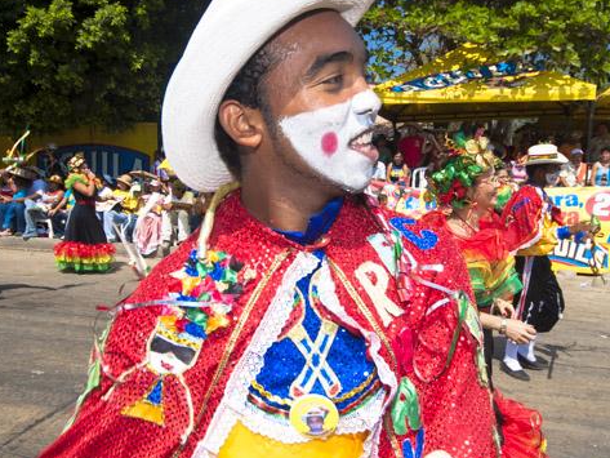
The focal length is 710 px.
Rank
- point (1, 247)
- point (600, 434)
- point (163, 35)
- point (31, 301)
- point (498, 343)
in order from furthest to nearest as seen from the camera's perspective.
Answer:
point (163, 35) > point (1, 247) > point (31, 301) > point (498, 343) > point (600, 434)

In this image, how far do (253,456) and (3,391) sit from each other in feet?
14.3

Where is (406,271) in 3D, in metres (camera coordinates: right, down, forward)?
(0.24, 0.10, 1.70)

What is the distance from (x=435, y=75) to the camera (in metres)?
15.7

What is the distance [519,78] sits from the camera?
1510cm

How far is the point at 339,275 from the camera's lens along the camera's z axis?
1.64m

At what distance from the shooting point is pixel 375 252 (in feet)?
5.64

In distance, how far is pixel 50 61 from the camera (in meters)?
13.9

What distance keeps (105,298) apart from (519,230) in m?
5.41

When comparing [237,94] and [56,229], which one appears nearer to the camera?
[237,94]

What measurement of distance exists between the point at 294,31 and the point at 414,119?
16333 millimetres

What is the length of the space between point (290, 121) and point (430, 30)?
16.2m

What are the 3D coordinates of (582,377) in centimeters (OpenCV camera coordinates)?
(240, 129, 628)

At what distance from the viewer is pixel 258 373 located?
1.58 metres

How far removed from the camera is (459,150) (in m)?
4.57

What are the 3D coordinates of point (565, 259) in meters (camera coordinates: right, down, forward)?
(4.21, 0.51, 11.77)

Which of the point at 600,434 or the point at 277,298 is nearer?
the point at 277,298

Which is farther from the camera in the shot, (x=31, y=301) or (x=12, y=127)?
(x=12, y=127)

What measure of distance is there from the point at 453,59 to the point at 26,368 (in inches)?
512

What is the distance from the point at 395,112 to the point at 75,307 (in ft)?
35.3

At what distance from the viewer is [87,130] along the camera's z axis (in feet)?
56.1

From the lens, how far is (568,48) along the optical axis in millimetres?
15967

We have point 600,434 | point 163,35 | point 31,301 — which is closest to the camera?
point 600,434
